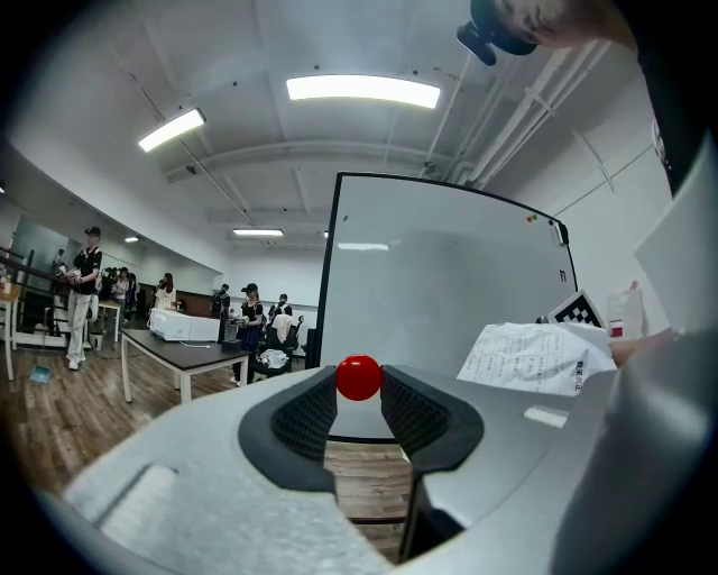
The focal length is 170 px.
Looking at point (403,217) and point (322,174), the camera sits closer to point (403,217).
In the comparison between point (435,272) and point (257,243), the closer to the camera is point (435,272).
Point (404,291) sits 0.487 m from the camera.
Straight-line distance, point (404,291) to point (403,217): 0.256 m.
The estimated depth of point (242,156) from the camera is 2.058 m.
